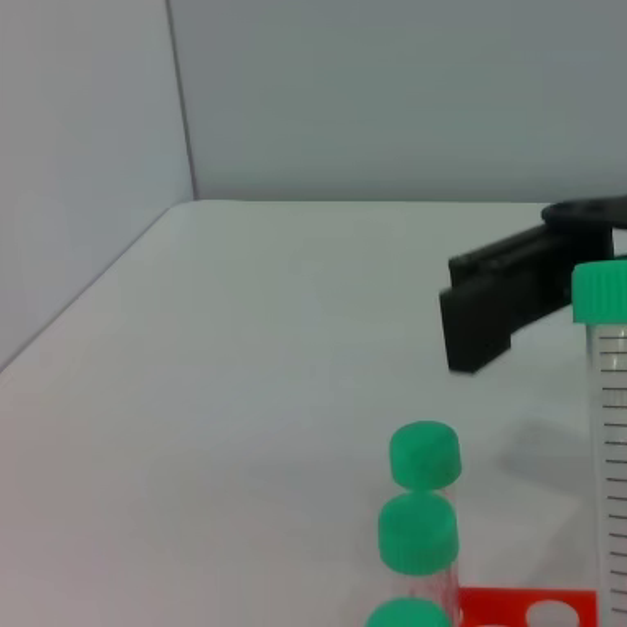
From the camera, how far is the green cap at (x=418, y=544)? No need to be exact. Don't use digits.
two hundred fifty-six millimetres
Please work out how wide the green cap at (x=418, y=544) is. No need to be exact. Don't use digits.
twenty millimetres
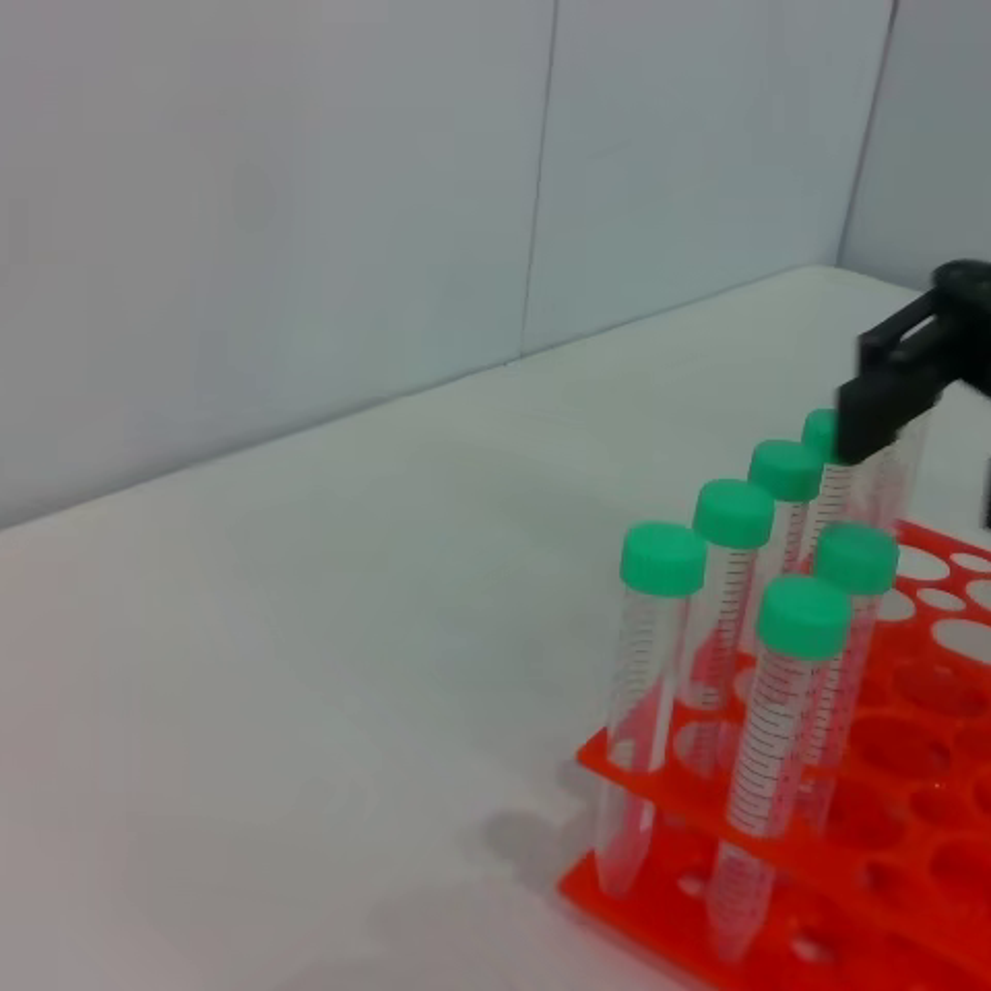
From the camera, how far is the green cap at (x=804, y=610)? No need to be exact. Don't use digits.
two hundred ninety millimetres
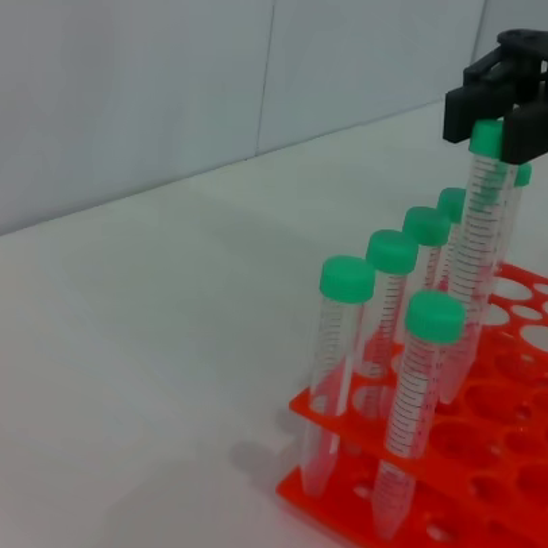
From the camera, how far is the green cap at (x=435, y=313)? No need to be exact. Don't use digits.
two hundred ninety-five millimetres
